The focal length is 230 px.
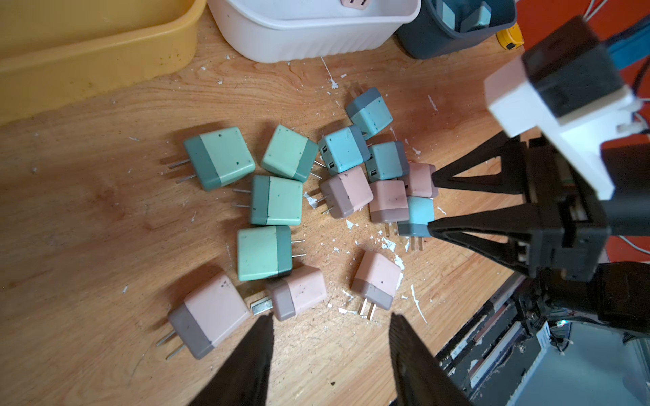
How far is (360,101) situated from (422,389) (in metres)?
0.251

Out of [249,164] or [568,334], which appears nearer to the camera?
[249,164]

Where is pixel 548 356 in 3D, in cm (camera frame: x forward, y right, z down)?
(38.9, 37.5, 25.7)

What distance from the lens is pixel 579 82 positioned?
0.111 m

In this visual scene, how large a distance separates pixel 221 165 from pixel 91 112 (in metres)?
0.106

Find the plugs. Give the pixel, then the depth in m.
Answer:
(277, 200), 0.204 m

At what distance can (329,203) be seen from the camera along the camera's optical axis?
0.809 ft

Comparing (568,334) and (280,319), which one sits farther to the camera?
(568,334)

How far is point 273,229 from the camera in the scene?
20.0cm

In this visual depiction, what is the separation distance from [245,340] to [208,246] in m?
0.145

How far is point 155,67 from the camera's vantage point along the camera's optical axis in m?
0.180

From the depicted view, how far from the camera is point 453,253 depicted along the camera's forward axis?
0.328 m

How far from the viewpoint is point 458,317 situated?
313 millimetres

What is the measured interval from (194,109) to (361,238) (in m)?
0.211

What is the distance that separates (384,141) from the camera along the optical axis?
0.304 m

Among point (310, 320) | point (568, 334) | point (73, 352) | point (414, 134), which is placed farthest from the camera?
point (568, 334)

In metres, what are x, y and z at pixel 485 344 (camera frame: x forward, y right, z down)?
(0.333, 0.230, 0.203)

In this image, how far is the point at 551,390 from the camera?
0.379 m
